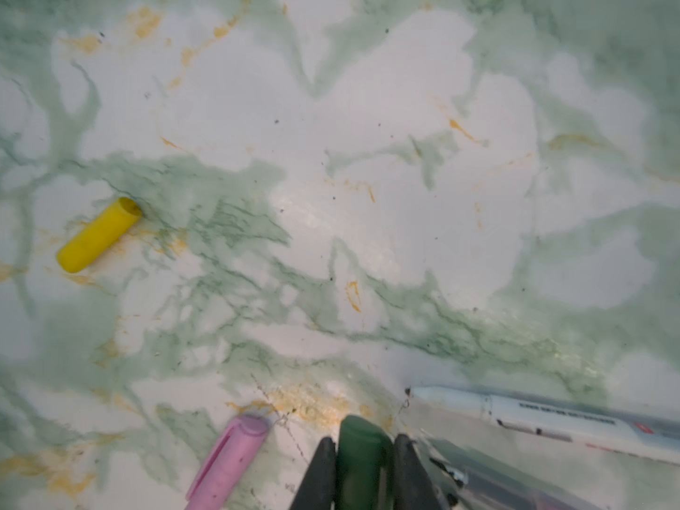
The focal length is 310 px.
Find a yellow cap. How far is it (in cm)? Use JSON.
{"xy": [103, 231], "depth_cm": 14.0}
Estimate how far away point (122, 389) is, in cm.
15.2
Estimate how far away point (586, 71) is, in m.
0.110
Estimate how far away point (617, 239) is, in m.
0.111
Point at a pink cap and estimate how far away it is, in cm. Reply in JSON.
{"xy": [240, 440], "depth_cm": 13.0}
